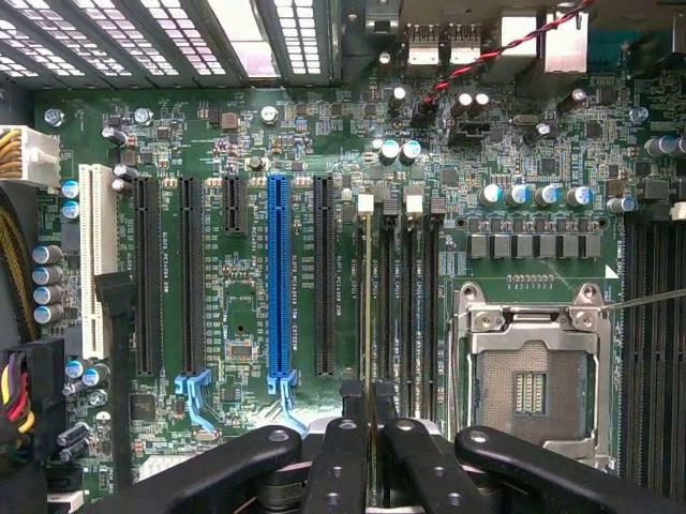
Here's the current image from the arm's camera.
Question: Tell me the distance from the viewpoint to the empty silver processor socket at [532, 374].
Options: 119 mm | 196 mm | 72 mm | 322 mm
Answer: 196 mm

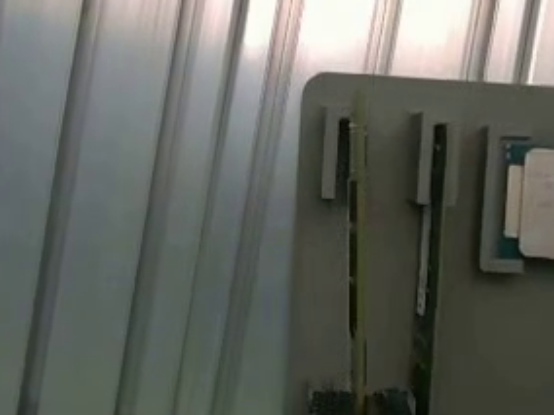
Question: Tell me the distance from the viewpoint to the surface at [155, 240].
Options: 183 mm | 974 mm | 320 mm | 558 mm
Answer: 320 mm

